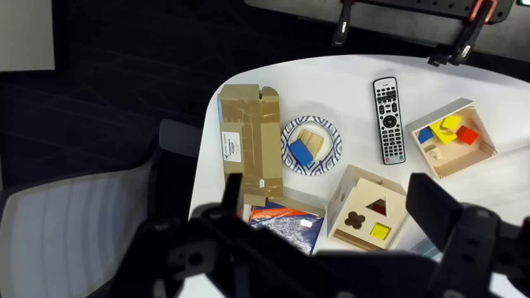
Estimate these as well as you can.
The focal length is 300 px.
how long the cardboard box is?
30.0 centimetres

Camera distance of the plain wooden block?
75.4 centimetres

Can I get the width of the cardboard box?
14.6 centimetres

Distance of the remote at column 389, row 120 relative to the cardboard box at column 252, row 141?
32.0 centimetres

